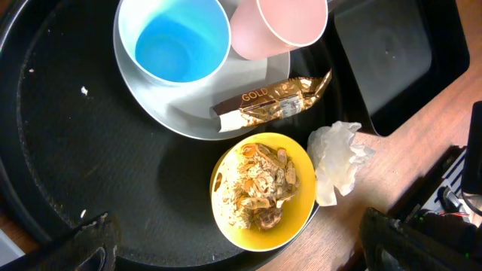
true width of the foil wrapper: 1.5 inches
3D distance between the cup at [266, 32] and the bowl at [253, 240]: 8.0 inches
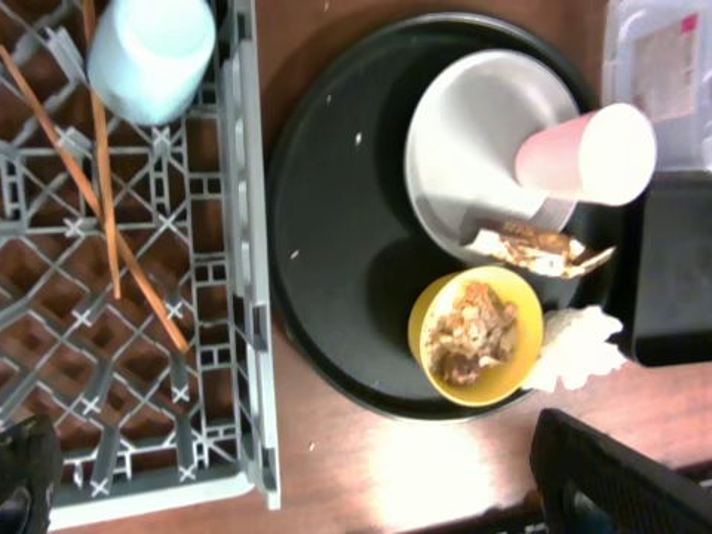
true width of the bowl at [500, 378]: 4.6 inches
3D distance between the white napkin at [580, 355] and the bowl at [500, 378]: 2.7 inches
